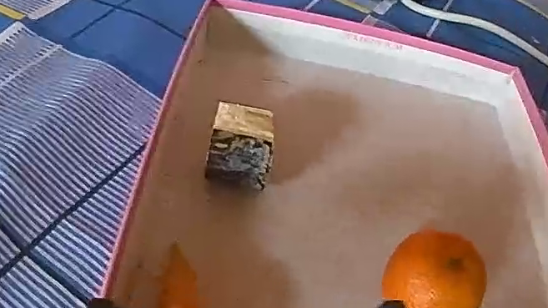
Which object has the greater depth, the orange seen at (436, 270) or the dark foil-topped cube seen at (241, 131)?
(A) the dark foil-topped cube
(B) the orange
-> (A)
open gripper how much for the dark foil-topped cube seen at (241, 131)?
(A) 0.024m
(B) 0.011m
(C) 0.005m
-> (A)
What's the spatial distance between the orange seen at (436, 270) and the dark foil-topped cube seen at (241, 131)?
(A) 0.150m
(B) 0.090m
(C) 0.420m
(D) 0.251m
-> (B)
